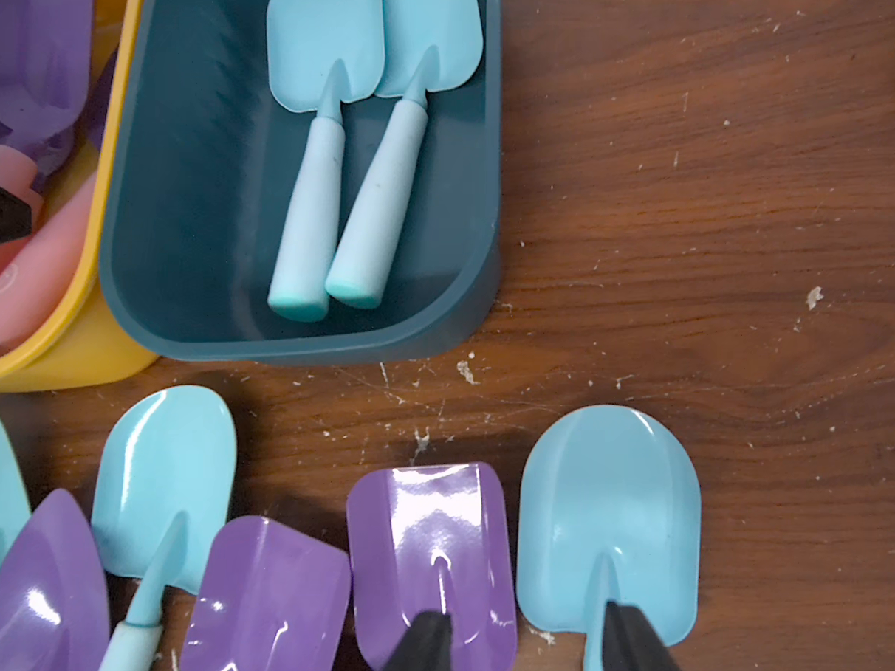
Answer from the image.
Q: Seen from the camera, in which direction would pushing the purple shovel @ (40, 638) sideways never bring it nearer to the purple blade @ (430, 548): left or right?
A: Left
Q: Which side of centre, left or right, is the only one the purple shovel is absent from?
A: Right
